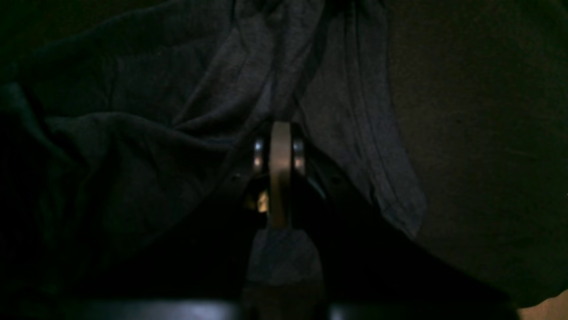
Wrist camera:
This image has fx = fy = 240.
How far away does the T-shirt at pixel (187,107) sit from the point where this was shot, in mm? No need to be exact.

162

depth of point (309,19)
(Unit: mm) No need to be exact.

150

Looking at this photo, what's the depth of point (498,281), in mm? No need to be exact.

156

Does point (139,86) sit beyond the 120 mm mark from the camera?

yep

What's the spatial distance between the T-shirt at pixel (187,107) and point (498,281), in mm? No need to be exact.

233

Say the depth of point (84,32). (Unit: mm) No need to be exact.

165

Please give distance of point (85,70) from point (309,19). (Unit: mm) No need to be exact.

158

